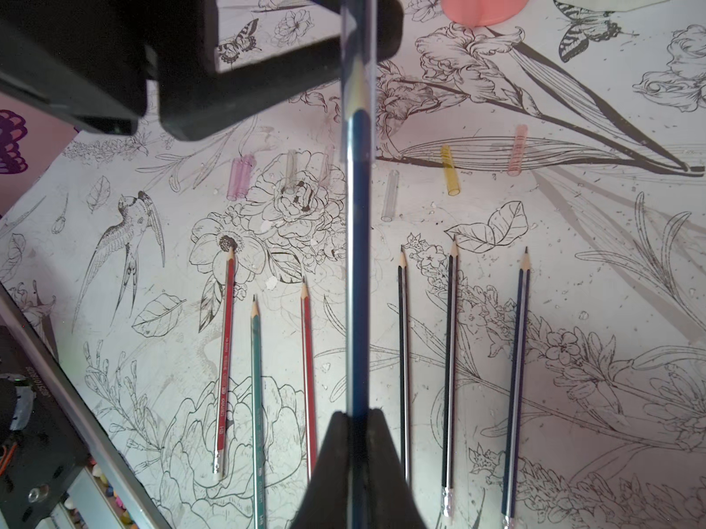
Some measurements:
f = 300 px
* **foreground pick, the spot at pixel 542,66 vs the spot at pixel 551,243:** the spot at pixel 551,243
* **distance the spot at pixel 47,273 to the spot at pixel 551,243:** 519 mm
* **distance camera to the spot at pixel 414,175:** 279 mm
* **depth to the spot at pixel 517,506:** 188 mm
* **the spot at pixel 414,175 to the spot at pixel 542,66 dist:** 164 mm
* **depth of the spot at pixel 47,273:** 344 mm
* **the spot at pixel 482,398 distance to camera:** 210 mm
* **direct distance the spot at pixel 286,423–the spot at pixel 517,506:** 164 mm
